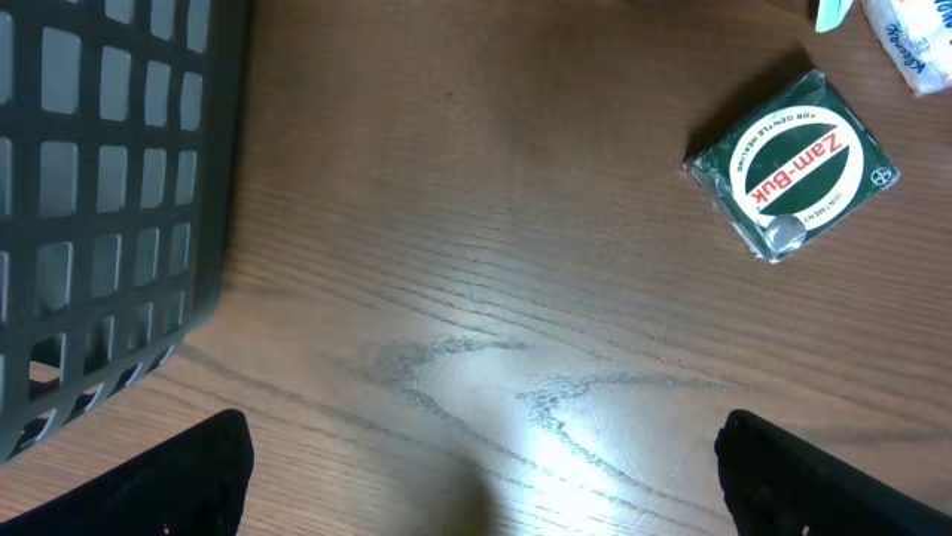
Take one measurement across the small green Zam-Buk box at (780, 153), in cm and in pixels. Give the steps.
Actual size: about 6.1 cm
Edges: (753, 115), (832, 223)
Apparent size = sqrt((832 - 753)^2 + (223 - 115)^2) = 134 px
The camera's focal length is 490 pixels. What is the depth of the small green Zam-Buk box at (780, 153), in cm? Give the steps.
Distance from the camera = focal length * actual size / apparent size = 490 * 6.1 / 134 = 22.3 cm
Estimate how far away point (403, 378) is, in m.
0.293
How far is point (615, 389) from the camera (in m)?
0.271
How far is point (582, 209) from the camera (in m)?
0.258
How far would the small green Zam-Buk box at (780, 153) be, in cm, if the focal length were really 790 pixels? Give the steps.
Distance from the camera = focal length * actual size / apparent size = 790 * 6.1 / 134 = 36.0 cm
